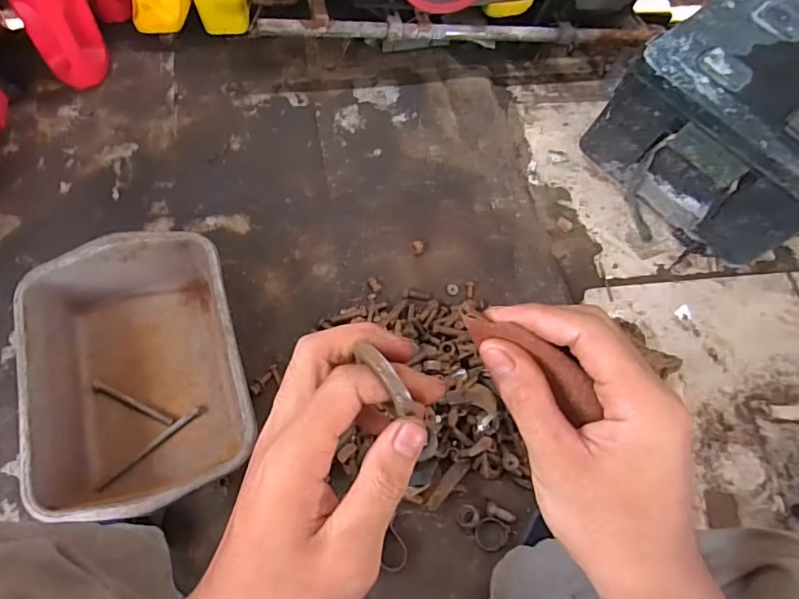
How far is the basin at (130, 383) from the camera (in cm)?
70.5
